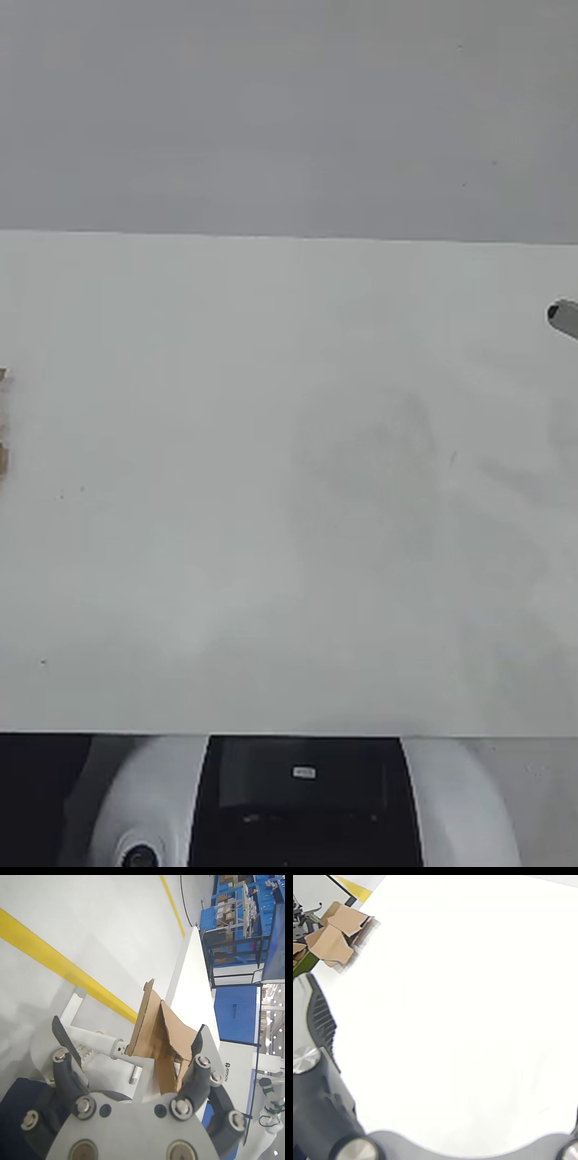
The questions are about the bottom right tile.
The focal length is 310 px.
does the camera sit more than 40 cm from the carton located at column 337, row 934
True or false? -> true
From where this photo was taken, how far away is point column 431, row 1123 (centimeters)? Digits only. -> 45.0
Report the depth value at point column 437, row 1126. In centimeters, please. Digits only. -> 44.4
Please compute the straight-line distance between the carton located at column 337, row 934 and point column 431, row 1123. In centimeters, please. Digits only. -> 47.5
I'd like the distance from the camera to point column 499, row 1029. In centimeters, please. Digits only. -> 43.1
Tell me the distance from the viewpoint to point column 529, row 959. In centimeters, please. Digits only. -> 43.4
